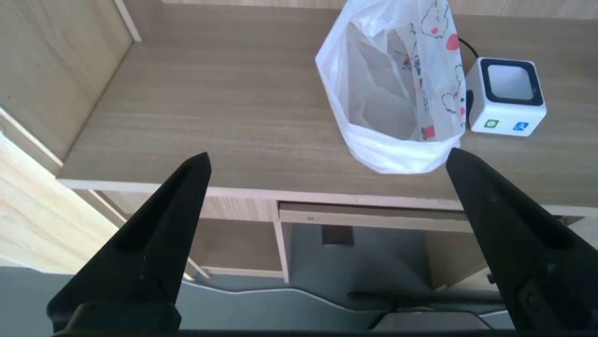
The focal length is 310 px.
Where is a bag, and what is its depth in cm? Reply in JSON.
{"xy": [389, 55], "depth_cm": 57.7}
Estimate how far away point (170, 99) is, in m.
0.524
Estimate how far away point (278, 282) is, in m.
1.026
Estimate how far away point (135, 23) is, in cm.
58.4
